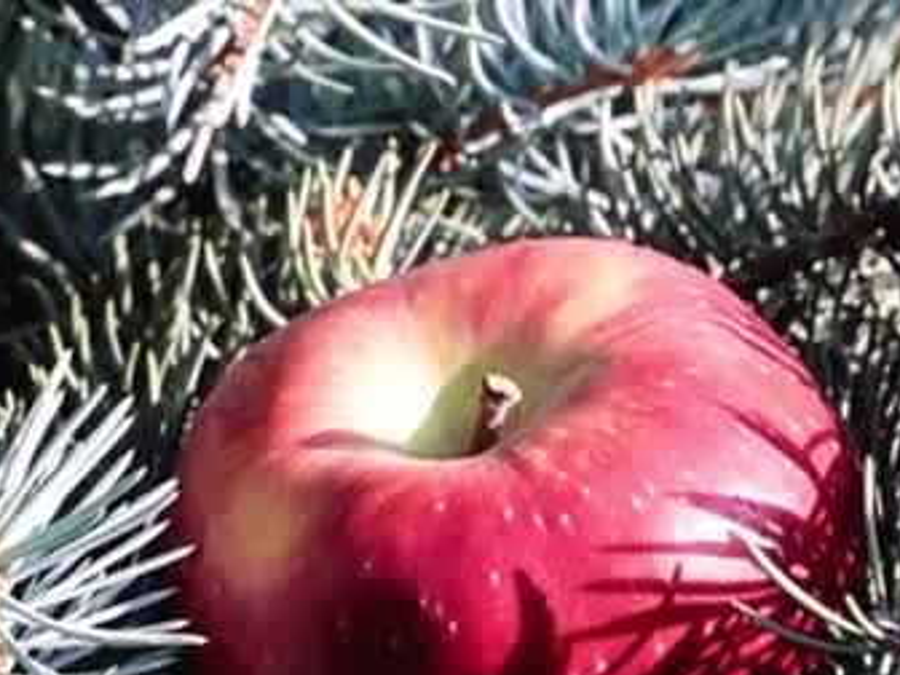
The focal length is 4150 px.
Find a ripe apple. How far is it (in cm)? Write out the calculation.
Location: (502, 523)
Edges: (196, 625), (834, 416)
Size in pixels = √((834 − 196)² + (625 − 416)²) = 671 px
Actual size ≈ 7.6 cm
Depth = focal length × actual size ÷ size in pixels = 4150 × 7.6 ÷ 671 = 47.0 cm
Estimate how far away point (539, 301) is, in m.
0.501
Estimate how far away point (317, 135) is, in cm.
56.7
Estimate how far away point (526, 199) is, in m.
0.566
